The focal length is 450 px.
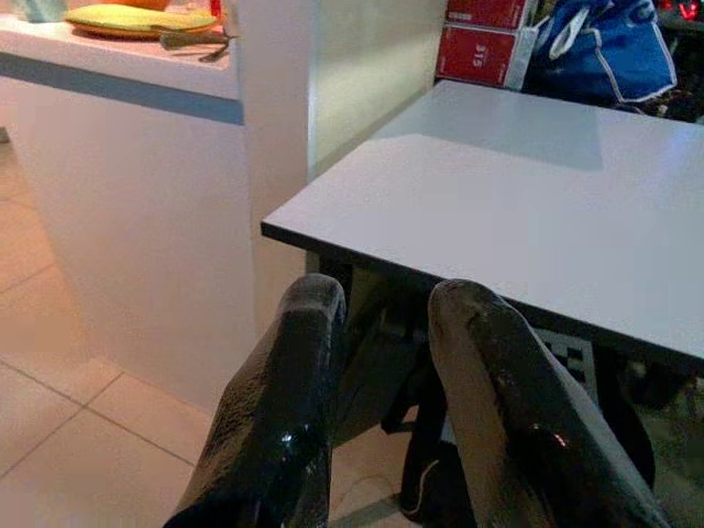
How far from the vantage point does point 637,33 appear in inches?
33.61

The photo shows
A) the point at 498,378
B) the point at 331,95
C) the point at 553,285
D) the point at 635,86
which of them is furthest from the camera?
the point at 635,86

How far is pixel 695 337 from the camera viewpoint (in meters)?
0.300

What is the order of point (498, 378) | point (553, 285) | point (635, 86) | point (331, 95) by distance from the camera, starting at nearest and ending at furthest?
point (498, 378) < point (553, 285) < point (331, 95) < point (635, 86)

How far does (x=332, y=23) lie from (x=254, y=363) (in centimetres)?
49.4

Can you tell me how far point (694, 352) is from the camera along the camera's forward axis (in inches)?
11.38

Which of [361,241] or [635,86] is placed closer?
[361,241]

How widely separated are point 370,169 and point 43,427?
0.930 metres

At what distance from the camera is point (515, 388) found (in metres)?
0.062

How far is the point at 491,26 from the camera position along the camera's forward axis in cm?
87.2

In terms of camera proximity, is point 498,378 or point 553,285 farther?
point 553,285

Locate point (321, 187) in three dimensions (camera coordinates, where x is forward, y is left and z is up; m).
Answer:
(0.457, 0.032, 0.073)

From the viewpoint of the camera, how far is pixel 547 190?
18.86 inches

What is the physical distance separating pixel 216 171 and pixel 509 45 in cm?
63.5

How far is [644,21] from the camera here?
849 mm

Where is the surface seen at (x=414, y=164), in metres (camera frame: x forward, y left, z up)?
(0.519, -0.072, 0.110)

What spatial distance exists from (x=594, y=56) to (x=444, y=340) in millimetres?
994

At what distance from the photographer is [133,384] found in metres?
1.045

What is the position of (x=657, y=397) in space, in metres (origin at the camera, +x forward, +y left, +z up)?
(1.028, -0.709, -0.325)

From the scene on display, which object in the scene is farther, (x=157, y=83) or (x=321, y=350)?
(x=157, y=83)

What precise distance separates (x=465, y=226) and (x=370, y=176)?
129mm

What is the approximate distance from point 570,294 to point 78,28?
77.2cm

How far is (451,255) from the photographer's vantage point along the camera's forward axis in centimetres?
36.5
